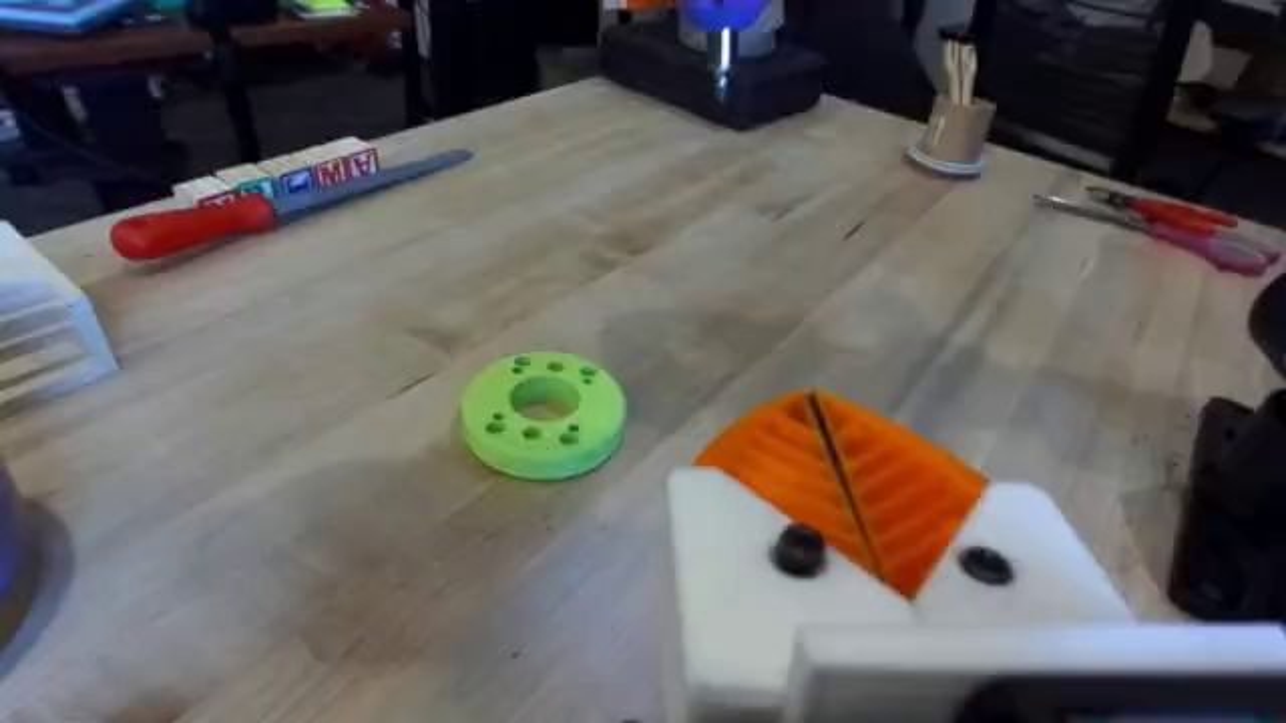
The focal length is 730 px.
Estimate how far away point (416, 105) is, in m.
2.826
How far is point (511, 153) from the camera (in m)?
0.709
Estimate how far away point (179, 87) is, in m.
3.160
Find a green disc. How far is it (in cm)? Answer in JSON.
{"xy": [543, 402], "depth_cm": 41.9}
